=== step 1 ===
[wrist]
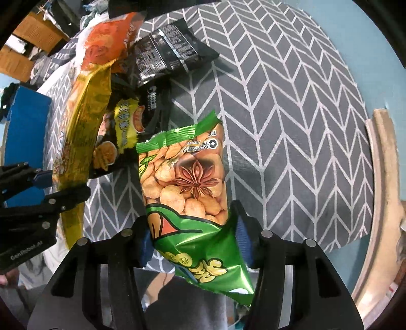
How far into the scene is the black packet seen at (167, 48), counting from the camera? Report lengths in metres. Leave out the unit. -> 0.139
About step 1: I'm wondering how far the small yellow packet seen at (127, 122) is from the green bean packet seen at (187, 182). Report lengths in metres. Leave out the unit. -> 0.100
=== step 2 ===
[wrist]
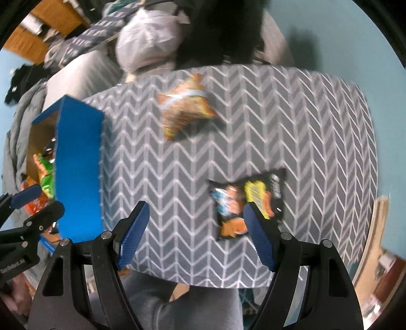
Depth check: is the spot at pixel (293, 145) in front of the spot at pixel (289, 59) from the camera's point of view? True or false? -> True
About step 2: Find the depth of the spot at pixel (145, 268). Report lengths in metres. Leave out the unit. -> 0.241
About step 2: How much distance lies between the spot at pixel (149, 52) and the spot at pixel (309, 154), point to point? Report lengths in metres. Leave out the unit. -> 0.535
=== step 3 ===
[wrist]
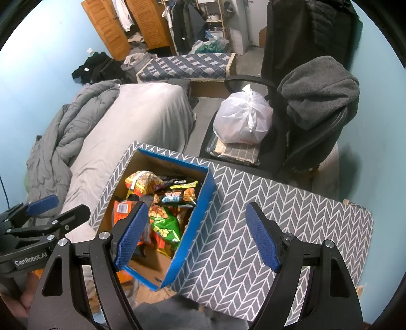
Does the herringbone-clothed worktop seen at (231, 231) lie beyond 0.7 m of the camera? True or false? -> False
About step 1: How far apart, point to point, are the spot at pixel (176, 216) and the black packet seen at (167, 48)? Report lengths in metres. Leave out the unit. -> 0.172
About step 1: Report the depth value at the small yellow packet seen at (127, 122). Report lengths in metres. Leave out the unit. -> 0.143
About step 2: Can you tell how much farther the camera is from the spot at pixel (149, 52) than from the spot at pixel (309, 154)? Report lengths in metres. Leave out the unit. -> 0.202
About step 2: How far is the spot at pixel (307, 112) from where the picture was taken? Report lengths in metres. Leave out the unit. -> 0.202
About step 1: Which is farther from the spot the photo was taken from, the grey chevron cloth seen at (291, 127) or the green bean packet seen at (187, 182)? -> grey chevron cloth
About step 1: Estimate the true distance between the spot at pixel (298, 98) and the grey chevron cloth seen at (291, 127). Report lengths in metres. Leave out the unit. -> 0.036
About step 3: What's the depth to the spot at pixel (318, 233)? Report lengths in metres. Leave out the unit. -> 0.280
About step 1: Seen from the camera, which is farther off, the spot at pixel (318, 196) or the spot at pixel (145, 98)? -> spot at pixel (145, 98)
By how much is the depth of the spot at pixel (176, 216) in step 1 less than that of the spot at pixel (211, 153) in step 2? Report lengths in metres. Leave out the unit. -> 0.144
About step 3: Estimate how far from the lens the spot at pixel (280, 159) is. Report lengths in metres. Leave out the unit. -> 0.612
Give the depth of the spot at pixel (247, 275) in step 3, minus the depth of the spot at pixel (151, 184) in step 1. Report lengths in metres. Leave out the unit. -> 0.193
